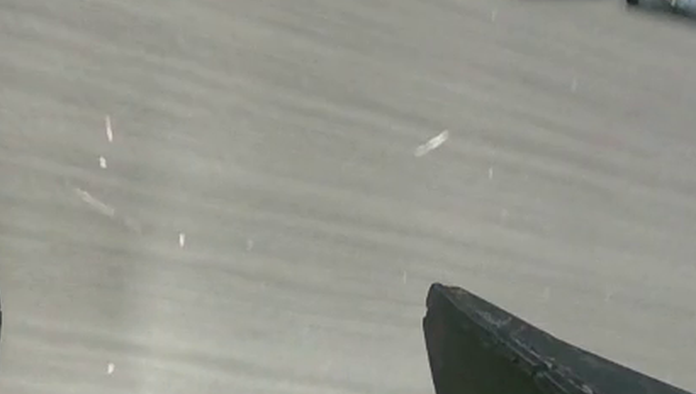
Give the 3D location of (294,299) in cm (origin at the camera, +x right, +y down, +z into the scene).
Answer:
(-3.0, 5.5, 39.0)

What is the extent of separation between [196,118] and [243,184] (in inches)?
1.69

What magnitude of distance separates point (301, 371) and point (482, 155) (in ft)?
0.556

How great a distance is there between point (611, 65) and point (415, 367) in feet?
0.789

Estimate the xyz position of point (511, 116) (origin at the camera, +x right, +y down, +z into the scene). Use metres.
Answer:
(0.096, -0.049, 0.468)

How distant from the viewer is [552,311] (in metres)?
0.461

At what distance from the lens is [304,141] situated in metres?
0.405

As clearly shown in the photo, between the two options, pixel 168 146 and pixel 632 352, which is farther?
pixel 632 352

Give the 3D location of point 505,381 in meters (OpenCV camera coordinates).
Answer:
(0.022, 0.027, 0.112)

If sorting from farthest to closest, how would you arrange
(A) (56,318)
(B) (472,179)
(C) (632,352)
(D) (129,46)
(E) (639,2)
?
1. (E) (639,2)
2. (C) (632,352)
3. (B) (472,179)
4. (D) (129,46)
5. (A) (56,318)

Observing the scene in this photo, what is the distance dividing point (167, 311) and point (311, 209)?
0.096m

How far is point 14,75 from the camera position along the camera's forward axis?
0.340 m

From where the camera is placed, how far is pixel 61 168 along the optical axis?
0.345 meters

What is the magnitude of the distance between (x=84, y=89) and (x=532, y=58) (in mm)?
276

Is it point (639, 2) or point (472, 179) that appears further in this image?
point (639, 2)

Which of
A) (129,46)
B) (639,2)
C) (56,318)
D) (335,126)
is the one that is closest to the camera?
(56,318)

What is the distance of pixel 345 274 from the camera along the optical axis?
0.405 meters

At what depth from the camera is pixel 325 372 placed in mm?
392

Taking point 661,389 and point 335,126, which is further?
point 335,126

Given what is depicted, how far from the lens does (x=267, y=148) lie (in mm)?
395

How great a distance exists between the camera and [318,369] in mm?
390

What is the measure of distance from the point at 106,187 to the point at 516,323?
27.7 cm

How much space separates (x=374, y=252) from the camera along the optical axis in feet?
1.360
